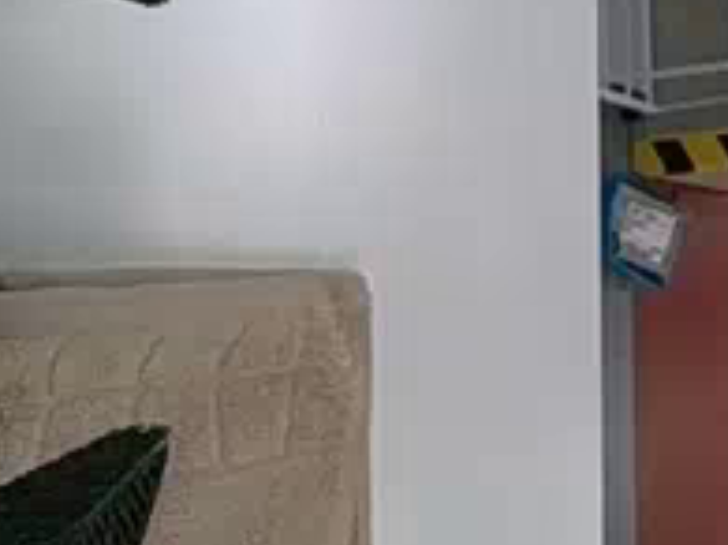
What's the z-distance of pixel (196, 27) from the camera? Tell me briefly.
Close to 30.1 cm.

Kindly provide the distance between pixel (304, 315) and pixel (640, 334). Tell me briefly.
About 207.9 cm, straight-line.

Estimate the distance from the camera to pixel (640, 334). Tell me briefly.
Maybe 222.1 cm.

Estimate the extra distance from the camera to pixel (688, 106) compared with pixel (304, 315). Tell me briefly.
164.7 cm farther.

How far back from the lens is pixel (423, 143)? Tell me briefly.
Its depth is about 37.8 cm.

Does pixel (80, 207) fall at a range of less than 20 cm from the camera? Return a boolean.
False

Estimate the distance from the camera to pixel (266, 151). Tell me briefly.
Somewhere near 32.1 cm.

